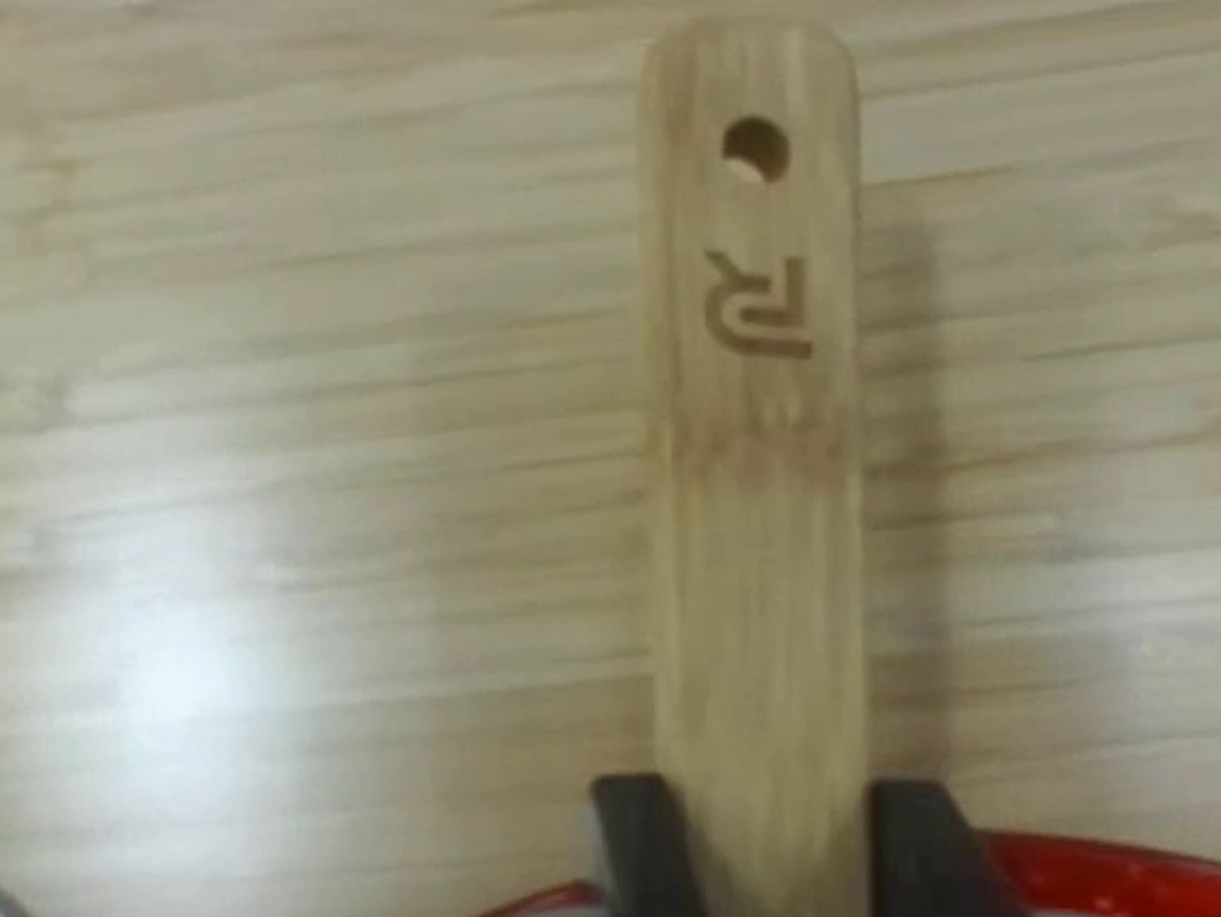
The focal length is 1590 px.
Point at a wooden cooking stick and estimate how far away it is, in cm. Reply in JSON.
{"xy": [763, 755], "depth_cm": 15.8}
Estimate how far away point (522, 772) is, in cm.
20.3
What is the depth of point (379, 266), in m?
0.22
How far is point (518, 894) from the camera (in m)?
0.20
